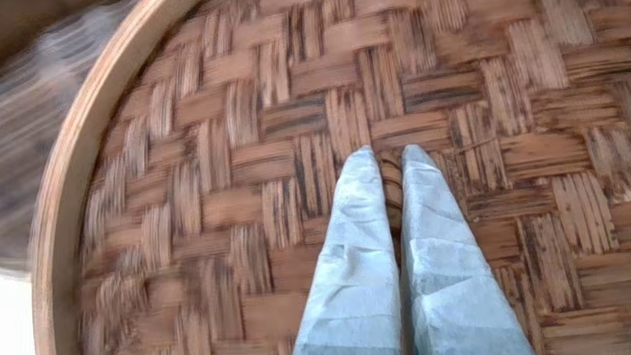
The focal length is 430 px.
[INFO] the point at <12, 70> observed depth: 37.1 centimetres
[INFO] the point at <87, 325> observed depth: 17.6 centimetres
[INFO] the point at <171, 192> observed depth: 17.9 centimetres
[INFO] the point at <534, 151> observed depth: 14.0 centimetres
